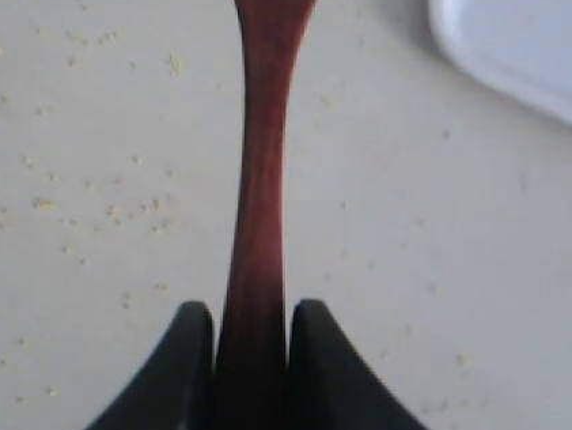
Which is closer to where the photo was taken from, pixel (344, 56) or pixel (352, 389)?
=> Pixel (352, 389).
From the camera, how far is pixel (451, 176)? A rough figure will do.
=> ~29 cm.
Estimate the distance between the camera and pixel (519, 177). A rough figure will do.
=> ~29 cm.
Is pixel (273, 59) more than 7.9 cm from where the picture was taken? (yes/no)
=> Yes.
what is distance of pixel (60, 398) to the camera
A rough figure will do.
=> ~24 cm.
